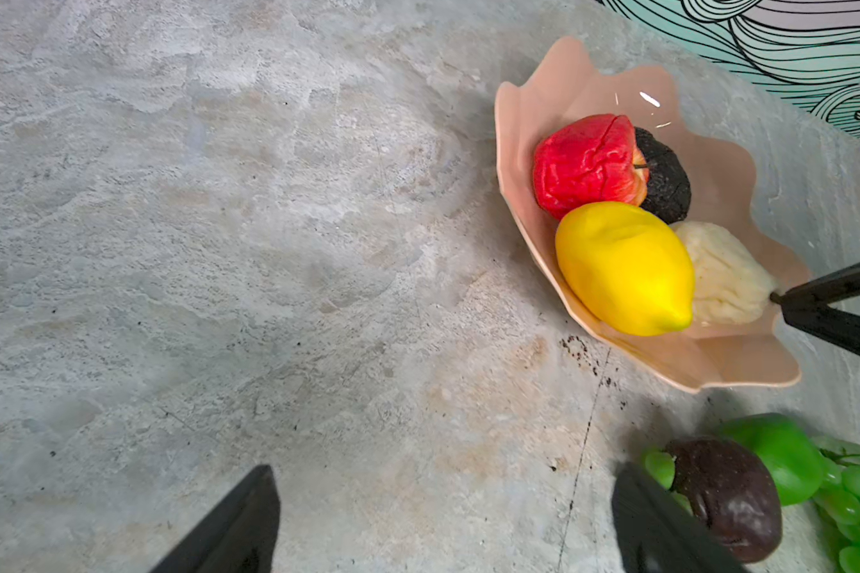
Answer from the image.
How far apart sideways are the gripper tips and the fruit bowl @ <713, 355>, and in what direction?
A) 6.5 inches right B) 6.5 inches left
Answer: A)
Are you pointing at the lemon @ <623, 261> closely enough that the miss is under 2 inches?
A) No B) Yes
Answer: A)
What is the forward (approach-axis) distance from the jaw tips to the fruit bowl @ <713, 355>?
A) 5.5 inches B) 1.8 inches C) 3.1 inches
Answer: A)
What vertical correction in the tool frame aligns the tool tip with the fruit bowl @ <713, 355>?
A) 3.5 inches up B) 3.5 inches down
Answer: B)
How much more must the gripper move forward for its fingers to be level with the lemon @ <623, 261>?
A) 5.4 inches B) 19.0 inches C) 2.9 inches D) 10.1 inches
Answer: A)
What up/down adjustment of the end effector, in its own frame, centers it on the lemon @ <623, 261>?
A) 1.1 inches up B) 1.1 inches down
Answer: B)
